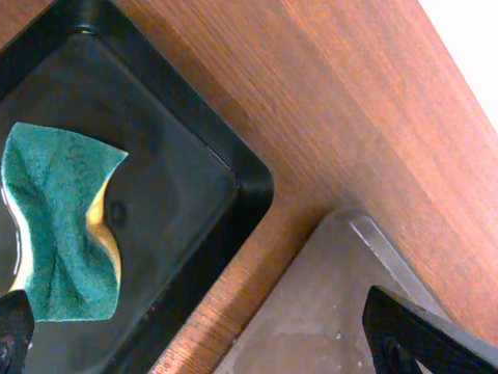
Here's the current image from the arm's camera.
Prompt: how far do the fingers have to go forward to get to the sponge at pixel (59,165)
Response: 11.3 centimeters

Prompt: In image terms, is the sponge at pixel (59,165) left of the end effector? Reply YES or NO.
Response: YES

